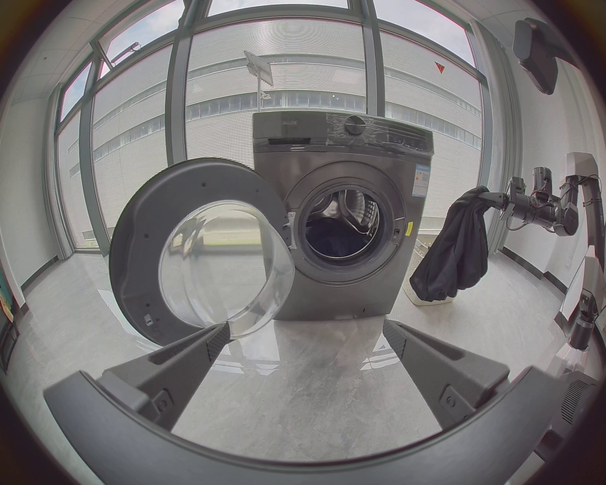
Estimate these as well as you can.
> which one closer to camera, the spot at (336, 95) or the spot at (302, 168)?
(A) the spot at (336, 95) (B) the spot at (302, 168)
(B)
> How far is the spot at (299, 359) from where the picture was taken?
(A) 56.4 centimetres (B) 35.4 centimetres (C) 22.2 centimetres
(A)
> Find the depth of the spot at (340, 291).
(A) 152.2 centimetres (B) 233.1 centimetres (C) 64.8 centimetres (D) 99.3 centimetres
(C)
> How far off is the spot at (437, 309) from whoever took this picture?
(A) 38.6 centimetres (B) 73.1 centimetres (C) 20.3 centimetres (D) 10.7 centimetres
(B)
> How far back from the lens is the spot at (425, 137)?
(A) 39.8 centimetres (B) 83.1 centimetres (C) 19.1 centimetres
(A)
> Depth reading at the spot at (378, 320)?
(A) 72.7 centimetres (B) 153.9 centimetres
(A)
